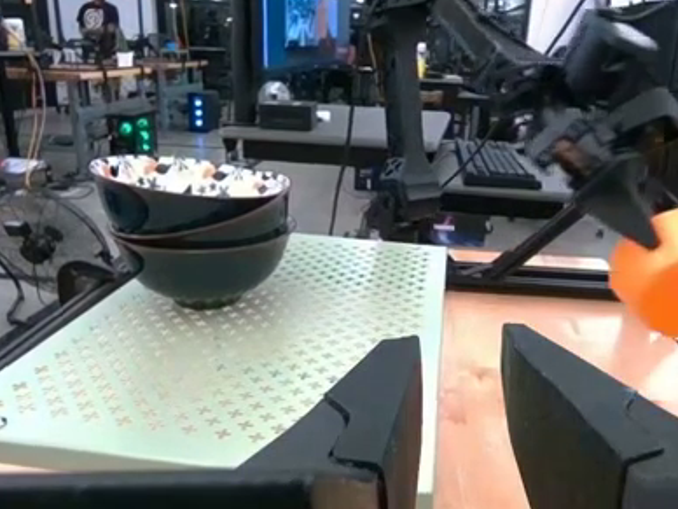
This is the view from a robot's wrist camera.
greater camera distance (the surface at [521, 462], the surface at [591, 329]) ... The surface at [591, 329].
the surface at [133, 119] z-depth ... 5.020 meters.
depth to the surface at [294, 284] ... 0.441 meters.
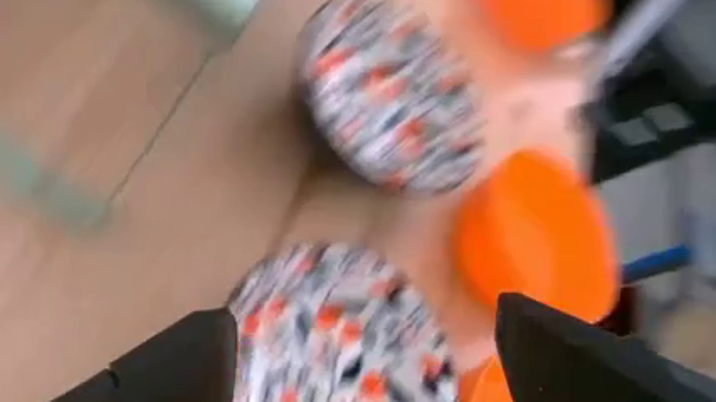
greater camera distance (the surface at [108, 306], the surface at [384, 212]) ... The surface at [384, 212].
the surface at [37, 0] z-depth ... 0.257 meters.
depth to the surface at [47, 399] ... 0.211 meters.
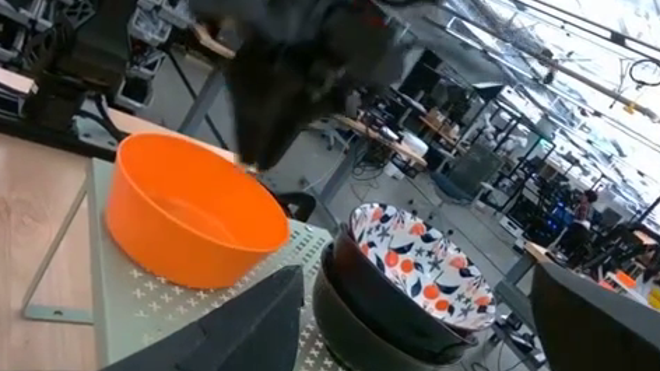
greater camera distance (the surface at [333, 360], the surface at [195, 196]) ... The surface at [195, 196].
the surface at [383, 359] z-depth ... 0.262 meters.
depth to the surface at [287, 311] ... 0.091 meters.
